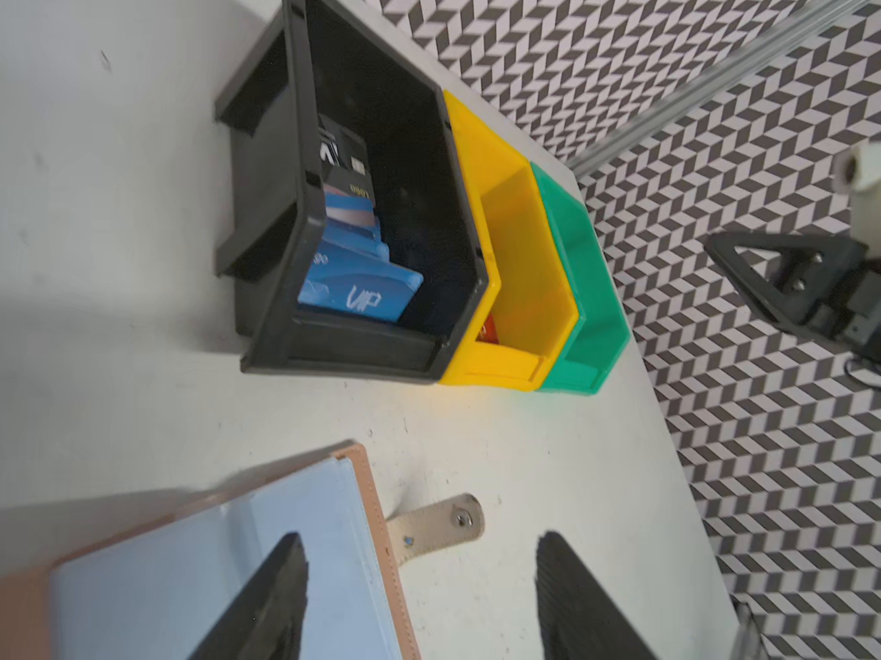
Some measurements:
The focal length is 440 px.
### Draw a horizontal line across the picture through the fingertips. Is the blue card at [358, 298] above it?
Yes.

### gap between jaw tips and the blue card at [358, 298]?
That's about 0.149 m.

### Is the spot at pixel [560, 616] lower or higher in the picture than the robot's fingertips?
The spot at pixel [560, 616] is lower in the picture.

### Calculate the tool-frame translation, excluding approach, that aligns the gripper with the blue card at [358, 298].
Go 0.022 m left and 0.021 m down.

